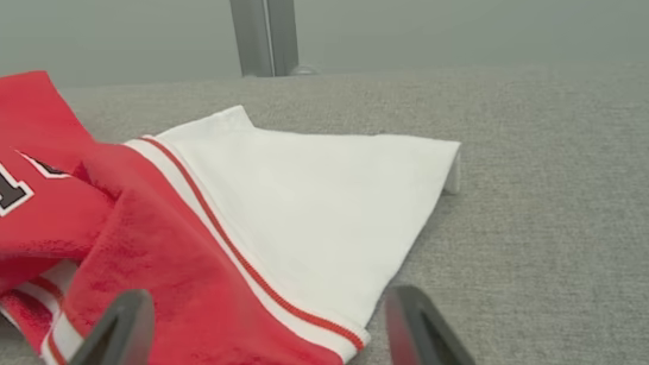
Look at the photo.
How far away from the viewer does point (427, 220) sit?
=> roughly 231mm
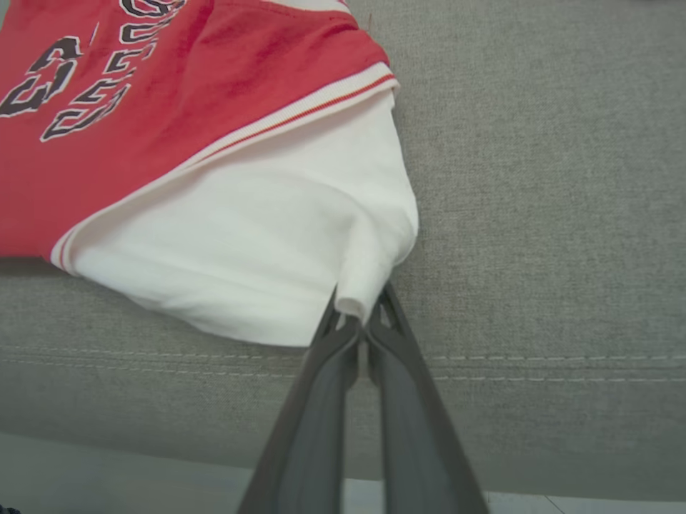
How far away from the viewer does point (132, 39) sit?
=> roughly 241mm
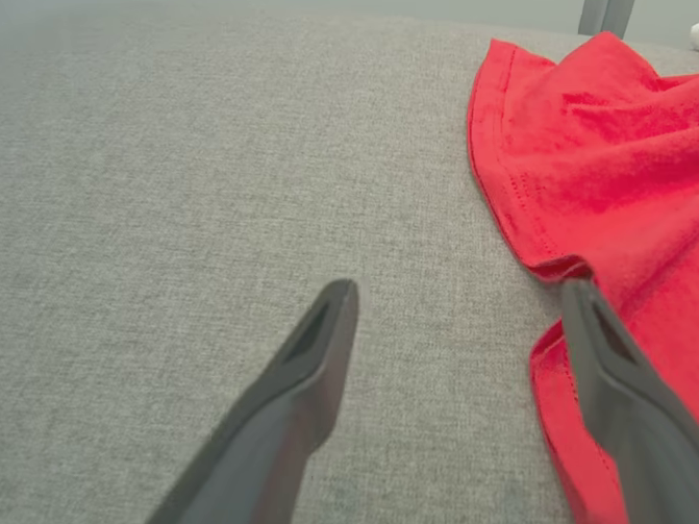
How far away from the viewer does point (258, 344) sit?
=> roughly 180mm
